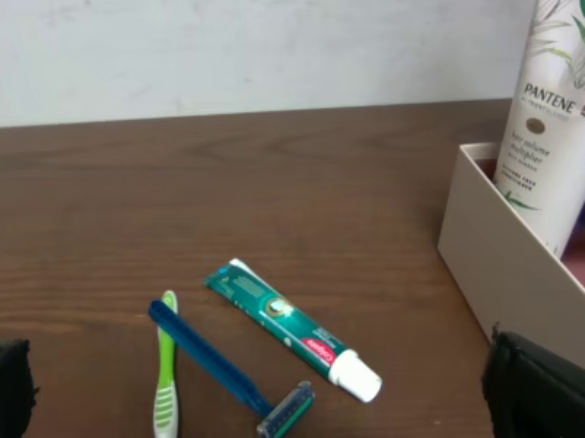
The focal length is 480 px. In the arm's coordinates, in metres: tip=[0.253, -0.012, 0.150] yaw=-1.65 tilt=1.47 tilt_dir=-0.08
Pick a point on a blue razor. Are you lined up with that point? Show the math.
Blue razor: at (279, 416)
Going straight down, the gripper lands: below the image
Offset right in the image ≈ 0.014 m
Offset up in the image ≈ 0.084 m
Image right, in the arm's axes = (cos(yaw), sin(yaw)) = (cos(-1.65), sin(-1.65)) = (-0.079, -0.997)
Image up, in the arm's axes = (-sin(yaw), cos(yaw)) = (0.997, -0.079)
Move = offset right × image right + offset up × image up = 0.014 × (-0.079, -0.997) + 0.084 × (0.997, -0.079) = (0.083, -0.021) m
Target = tip + move = (0.253, -0.012) + (0.083, -0.021) = (0.336, -0.033) m
Length of the move = √(0.083² + (-0.021)²) = 0.086 m
Lined up (within 0.02 m)? 0.086 ≥ 0.02, so no
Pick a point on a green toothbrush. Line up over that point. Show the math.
Green toothbrush: at (165, 397)
Going straight down, the gripper lands: below the image
Offset right in the image ≈ -0.047 m
Offset up in the image ≈ 0.094 m
Image right, in the arm's axes = (cos(yaw), sin(yaw)) = (cos(-1.65), sin(-1.65)) = (-0.079, -0.997)
Image up, in the arm's axes = (-sin(yaw), cos(yaw)) = (0.997, -0.079)
Move = offset right × image right + offset up × image up = -0.047 × (-0.079, -0.997) + 0.094 × (0.997, -0.079) = (0.097, 0.039) m
Target = tip + move = (0.253, -0.012) + (0.097, 0.039) = (0.350, 0.027) m
Length of the move = √(0.097² + 0.039²) = 0.105 m
Lined up before moving (within 0.02 m)? 0.105 ≥ 0.02, so no
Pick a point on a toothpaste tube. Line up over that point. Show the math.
Toothpaste tube: at (237, 283)
Going straight down, the gripper lands: below the image
Offset right in the image ≈ -0.009 m
Offset up in the image ≈ 0.183 m
Image right, in the arm's axes = (cos(yaw), sin(yaw)) = (cos(-1.65), sin(-1.65)) = (-0.079, -0.997)
Image up, in the arm's axes = (-sin(yaw), cos(yaw)) = (0.997, -0.079)
Move = offset right × image right + offset up × image up = -0.009 × (-0.079, -0.997) + 0.183 × (0.997, -0.079) = (0.183, -0.005) m
Target = tip + move = (0.253, -0.012) + (0.183, -0.005) = (0.436, -0.017) m
Length of the move = √(0.183² + (-0.005)²) = 0.183 m
Lined up before moving (within 0.02 m)? 0.183 ≥ 0.02, so no
